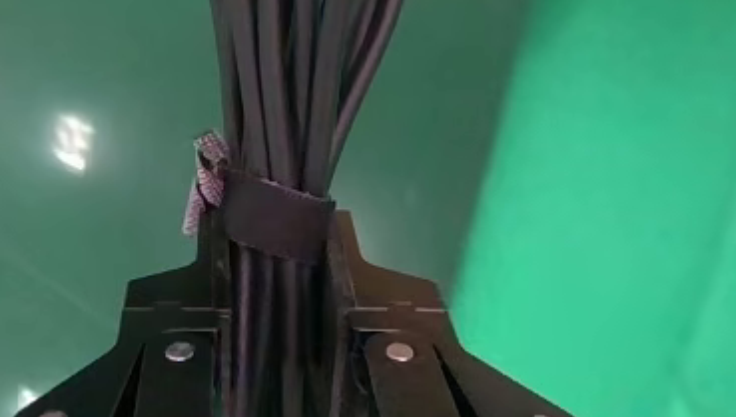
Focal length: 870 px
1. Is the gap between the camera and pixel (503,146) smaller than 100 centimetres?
Yes
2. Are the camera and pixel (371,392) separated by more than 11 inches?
No
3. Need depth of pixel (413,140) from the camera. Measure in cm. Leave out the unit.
48.3
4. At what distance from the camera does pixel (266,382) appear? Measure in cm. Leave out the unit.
15.0
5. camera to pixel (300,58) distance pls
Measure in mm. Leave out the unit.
142
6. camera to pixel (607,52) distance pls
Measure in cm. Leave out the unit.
41.8
